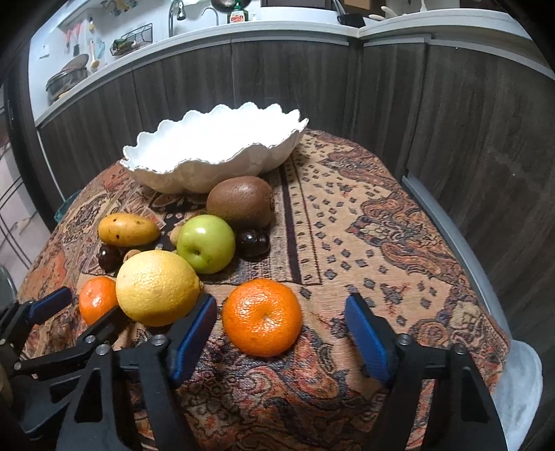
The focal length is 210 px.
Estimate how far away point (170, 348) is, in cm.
6.4
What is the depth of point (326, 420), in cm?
8.9
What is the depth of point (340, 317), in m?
0.141
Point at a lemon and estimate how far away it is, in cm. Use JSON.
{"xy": [159, 287], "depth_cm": 11.1}
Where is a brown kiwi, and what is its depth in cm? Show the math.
Pixel: (243, 201)
Endpoints: (238, 177), (242, 230)
Apparent size = √((242 - 238)² + (230 - 177)²) = 53 px
Real size ≈ 4.8 cm
Depth = focal length · real size / apparent size = 210 · 4.8 / 53 = 19.0 cm
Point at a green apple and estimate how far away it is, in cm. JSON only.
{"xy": [205, 240], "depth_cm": 14.9}
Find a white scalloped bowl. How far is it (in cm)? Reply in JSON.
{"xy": [178, 151], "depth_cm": 33.4}
